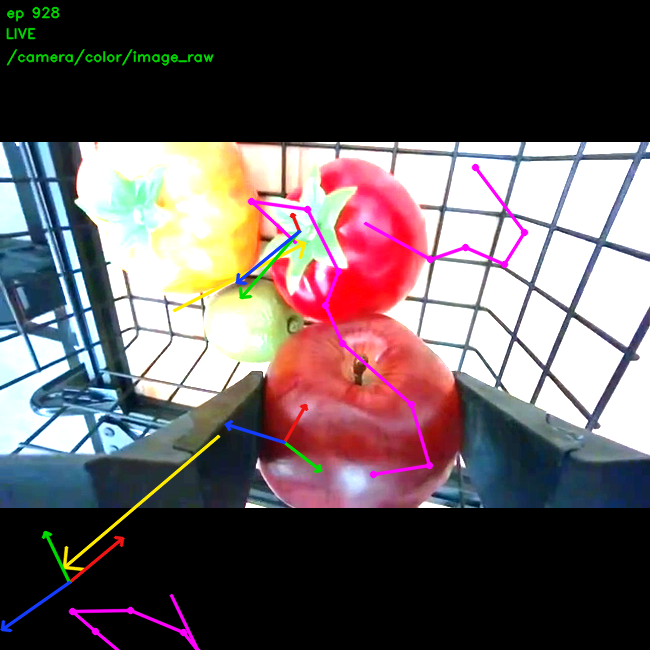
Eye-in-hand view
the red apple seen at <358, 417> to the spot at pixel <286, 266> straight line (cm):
7.7
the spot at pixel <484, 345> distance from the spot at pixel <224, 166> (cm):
16.7
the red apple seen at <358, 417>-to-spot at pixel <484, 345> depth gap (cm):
11.1
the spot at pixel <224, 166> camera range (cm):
13.6
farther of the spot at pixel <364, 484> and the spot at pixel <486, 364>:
spot at pixel <486, 364>
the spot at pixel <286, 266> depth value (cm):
13.7
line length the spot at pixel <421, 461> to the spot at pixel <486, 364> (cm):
11.9
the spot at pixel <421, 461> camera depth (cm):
8.3
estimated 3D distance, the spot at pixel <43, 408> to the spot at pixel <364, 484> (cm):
27.4
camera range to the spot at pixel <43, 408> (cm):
24.1
